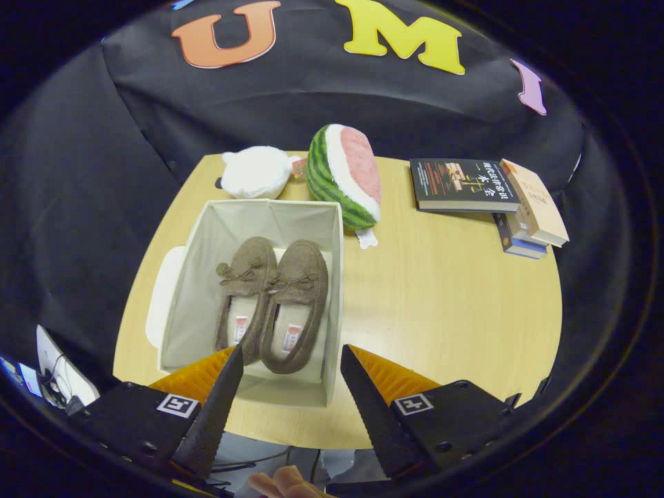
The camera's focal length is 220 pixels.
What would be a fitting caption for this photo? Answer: A gripper reaches over a wooden table holding a pair of brown shoes in a fabric bin, a watermelon plush and some books.
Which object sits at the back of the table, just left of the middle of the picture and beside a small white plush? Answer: It is a plush toy or cushion that looks like a slice of watermelon.
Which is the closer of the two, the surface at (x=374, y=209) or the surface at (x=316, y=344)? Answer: The surface at (x=316, y=344)
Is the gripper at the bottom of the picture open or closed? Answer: Open
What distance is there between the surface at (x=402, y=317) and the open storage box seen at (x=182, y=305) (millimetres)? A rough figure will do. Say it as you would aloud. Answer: Three hundred forty-one millimetres
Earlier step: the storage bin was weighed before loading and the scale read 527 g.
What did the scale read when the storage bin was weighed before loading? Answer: 527 g
